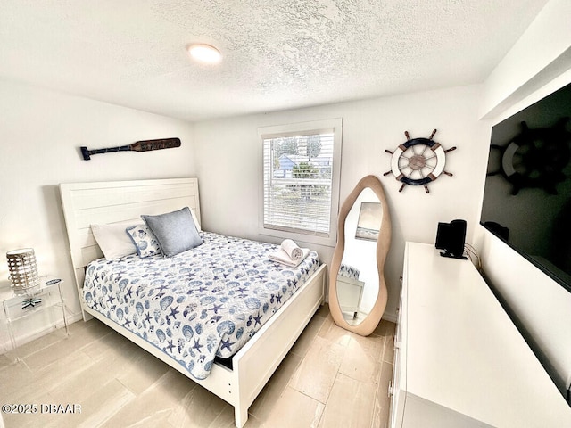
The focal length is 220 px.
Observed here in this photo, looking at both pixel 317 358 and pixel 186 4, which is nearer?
pixel 186 4

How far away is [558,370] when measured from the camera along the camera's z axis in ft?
2.61

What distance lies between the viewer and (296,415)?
1.43m

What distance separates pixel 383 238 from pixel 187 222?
2.23 metres

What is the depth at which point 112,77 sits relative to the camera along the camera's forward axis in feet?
5.77

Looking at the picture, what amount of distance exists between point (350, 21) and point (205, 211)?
3.05 metres

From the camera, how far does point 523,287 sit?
112 cm

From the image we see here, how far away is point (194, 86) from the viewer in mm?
1928

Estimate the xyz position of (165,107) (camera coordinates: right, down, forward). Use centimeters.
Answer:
(-138, -123, 258)

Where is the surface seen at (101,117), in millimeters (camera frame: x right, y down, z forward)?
(-1972, -1036, 2395)

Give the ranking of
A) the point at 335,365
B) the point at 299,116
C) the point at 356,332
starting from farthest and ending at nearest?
the point at 299,116, the point at 356,332, the point at 335,365

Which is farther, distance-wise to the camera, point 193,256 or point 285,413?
point 193,256

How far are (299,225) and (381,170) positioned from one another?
1112 mm

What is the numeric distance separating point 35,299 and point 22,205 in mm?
851

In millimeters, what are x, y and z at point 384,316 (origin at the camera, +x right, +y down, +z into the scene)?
(1057, 1095, 2398)

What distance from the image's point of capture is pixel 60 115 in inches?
83.6

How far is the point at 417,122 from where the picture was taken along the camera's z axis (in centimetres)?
204

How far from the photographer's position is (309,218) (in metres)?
2.70

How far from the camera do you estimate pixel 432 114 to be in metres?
1.99

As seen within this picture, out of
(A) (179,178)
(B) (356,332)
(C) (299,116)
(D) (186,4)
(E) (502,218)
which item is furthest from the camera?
(A) (179,178)

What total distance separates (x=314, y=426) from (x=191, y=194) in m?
3.02

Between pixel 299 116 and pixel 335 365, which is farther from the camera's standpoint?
pixel 299 116

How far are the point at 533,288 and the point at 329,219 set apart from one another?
168 cm
